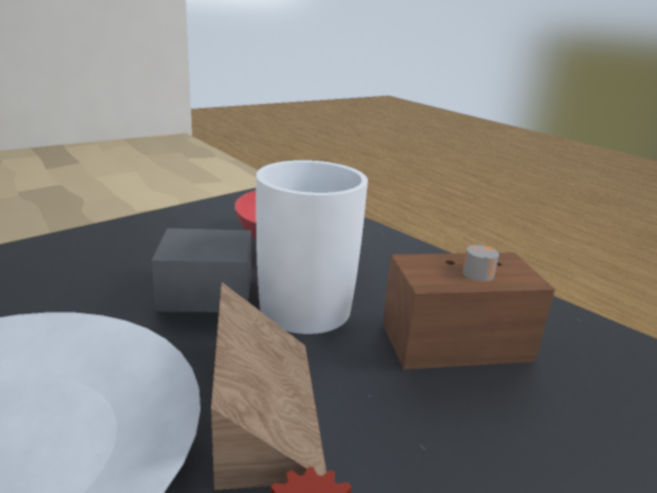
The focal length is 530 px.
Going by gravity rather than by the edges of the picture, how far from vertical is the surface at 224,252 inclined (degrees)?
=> 90
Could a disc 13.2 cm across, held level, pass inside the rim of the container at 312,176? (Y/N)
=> N.
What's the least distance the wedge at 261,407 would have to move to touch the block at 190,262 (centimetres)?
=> 4.7
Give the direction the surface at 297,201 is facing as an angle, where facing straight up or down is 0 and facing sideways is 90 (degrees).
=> 90
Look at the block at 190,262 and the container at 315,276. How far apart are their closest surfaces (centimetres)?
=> 0.7
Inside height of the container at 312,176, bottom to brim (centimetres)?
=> 10.9
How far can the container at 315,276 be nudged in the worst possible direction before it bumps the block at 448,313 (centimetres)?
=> 2.4
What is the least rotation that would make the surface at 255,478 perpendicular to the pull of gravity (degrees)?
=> 90
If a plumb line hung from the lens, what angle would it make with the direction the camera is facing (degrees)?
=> 65
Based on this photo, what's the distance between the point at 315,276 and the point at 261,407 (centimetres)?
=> 11.8
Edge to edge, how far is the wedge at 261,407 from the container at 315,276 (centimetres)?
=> 1.5
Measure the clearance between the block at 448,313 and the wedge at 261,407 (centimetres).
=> 6.4
